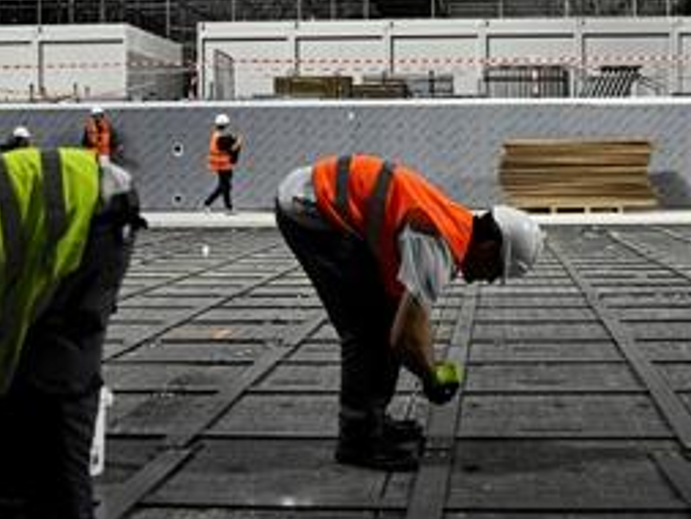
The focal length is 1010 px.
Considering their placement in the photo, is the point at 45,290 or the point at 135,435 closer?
the point at 45,290

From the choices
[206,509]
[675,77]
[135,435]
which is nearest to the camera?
[206,509]

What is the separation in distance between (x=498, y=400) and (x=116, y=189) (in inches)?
106

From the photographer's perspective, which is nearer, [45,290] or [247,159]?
[45,290]

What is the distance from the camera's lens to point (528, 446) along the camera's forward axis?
14.0 ft

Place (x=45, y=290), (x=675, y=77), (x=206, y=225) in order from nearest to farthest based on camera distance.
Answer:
(x=45, y=290)
(x=206, y=225)
(x=675, y=77)

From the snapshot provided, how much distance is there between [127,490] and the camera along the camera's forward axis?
3818 mm

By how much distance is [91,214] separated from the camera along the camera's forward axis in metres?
2.92

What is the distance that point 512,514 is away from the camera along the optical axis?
11.4 ft

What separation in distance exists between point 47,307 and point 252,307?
546 cm

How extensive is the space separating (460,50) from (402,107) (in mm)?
4417

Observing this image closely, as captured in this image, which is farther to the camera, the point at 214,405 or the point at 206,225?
the point at 206,225

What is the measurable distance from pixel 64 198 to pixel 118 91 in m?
20.5

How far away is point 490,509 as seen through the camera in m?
3.54

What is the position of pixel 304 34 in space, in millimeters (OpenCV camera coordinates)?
(-899, -5099, 22725)

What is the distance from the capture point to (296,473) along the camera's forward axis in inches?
159

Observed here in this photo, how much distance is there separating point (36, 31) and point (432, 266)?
21406 mm

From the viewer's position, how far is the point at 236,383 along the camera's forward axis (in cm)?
555

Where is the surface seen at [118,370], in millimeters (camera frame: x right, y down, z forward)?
(-1279, 619, 6028)

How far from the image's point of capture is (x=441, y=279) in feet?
12.3

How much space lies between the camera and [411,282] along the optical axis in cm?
368

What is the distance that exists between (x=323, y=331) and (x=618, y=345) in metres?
2.03

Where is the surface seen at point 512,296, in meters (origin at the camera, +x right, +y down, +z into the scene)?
(1.46, 0.31, 8.77)
